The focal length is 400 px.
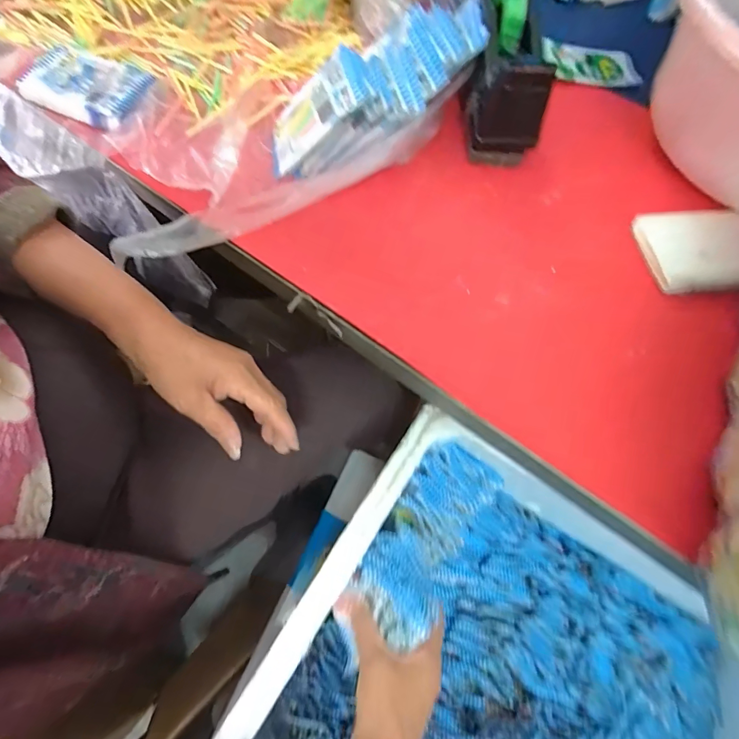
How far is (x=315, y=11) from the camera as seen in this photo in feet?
1.50

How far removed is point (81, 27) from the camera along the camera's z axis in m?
0.45

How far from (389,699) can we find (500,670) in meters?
0.18

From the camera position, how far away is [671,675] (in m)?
0.41

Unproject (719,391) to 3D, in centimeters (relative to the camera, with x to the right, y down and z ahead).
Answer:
(25.8, 1.6, 29.1)

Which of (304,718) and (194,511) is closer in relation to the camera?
(194,511)

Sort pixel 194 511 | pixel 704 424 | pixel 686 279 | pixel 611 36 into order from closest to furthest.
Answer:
pixel 704 424, pixel 686 279, pixel 194 511, pixel 611 36

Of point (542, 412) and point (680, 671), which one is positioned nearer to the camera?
point (542, 412)

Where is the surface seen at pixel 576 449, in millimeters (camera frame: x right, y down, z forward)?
(158, 60, 303)

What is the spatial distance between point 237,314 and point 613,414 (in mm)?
355

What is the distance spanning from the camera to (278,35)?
0.43 metres

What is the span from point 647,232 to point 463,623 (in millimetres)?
428

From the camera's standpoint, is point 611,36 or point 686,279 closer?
point 686,279

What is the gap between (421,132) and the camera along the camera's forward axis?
0.35m

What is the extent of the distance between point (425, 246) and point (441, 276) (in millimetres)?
34

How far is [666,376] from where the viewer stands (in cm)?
30.2

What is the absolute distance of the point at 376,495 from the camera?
383 millimetres

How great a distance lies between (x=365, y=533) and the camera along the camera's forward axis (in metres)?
0.37

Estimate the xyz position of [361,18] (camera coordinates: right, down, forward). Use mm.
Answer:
(-8, -371, 419)

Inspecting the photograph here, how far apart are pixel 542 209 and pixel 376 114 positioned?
0.17 m

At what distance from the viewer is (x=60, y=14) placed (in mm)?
453

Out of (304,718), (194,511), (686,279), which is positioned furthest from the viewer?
(304,718)

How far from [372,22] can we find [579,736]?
0.76 meters
